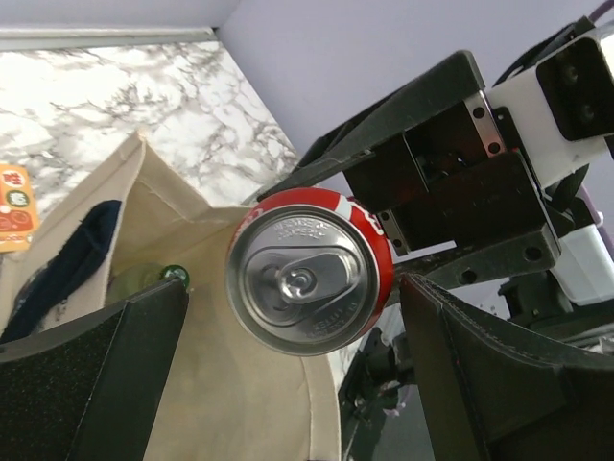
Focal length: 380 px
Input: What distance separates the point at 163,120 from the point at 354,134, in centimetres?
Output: 54.1
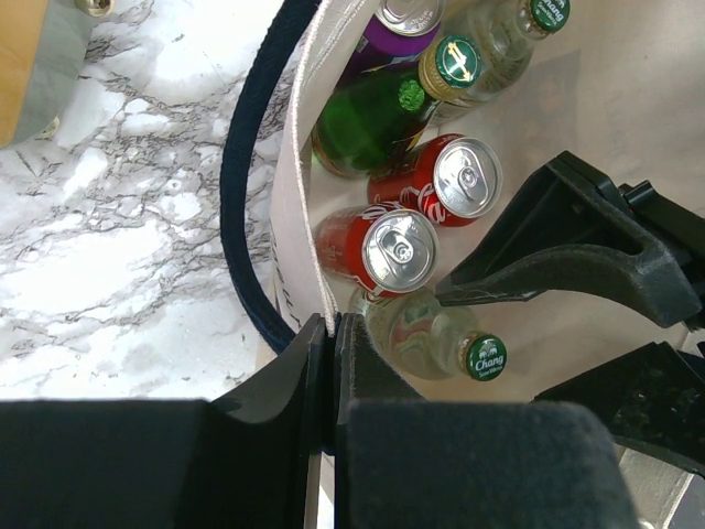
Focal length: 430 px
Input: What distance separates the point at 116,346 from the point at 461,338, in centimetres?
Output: 26.2
